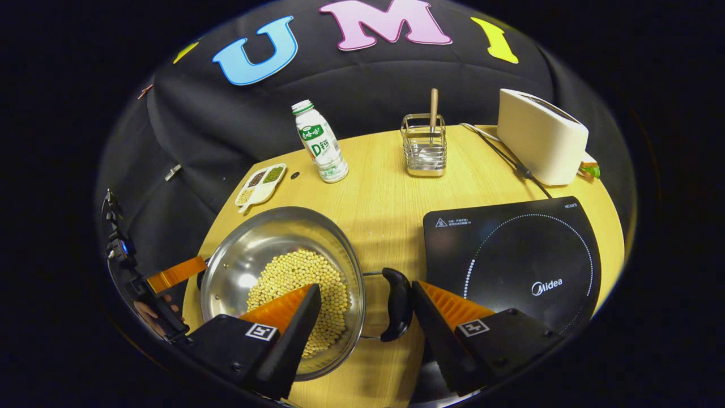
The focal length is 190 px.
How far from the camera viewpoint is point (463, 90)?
439 millimetres

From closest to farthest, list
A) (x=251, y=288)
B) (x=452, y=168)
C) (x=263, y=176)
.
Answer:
1. (x=251, y=288)
2. (x=452, y=168)
3. (x=263, y=176)

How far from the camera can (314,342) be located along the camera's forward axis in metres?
0.16

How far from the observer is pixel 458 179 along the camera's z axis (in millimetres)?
304

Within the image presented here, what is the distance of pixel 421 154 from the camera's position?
11.66 inches

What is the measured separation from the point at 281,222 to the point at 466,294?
255mm

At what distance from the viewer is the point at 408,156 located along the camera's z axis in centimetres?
30.9

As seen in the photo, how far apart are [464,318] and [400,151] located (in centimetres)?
40.4

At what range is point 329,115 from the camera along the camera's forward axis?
0.56 m

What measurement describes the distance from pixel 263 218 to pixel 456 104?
692 millimetres

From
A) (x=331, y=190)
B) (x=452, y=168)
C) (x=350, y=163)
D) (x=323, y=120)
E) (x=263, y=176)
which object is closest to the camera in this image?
(x=323, y=120)

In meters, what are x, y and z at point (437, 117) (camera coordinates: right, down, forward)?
(0.148, -0.206, 0.302)

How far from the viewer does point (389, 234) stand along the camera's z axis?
269mm

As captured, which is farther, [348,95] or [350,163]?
[348,95]

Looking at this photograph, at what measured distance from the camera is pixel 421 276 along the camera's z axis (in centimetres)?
21.2

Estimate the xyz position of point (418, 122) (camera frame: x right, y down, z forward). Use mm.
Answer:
(194, -344, 555)

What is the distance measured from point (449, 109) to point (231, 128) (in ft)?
2.63

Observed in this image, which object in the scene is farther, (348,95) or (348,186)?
(348,95)

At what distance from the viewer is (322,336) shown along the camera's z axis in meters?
0.16

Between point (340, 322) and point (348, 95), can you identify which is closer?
point (340, 322)

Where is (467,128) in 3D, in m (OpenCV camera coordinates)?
(0.300, -0.262, 0.421)

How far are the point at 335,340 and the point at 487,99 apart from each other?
85.3 centimetres

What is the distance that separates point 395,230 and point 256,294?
0.806 feet
